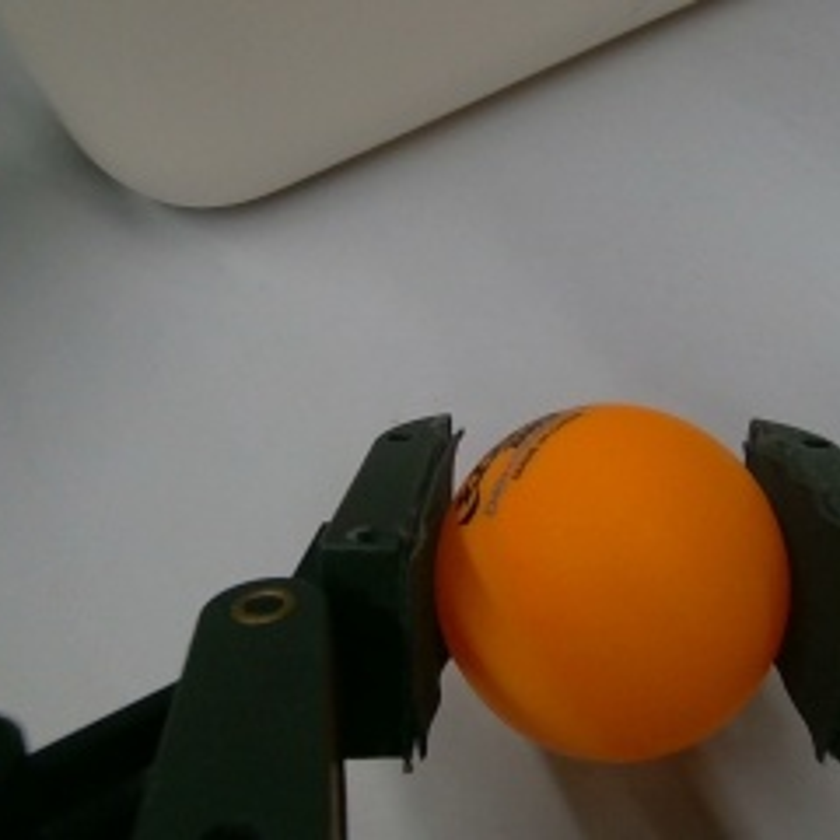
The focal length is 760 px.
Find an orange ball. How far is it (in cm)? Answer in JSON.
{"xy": [610, 544], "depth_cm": 6.4}
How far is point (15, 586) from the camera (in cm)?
13.6
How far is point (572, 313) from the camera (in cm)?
15.8
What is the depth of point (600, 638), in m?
0.062
